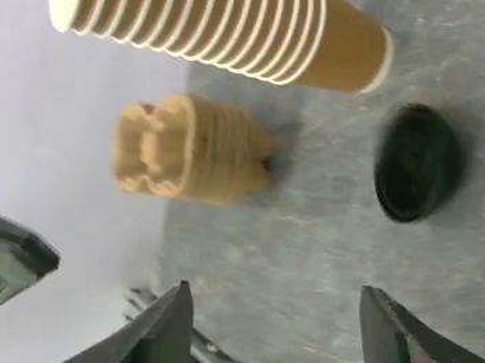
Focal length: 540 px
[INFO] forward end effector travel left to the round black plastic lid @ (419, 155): 23.3 centimetres
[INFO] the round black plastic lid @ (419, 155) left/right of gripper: Right
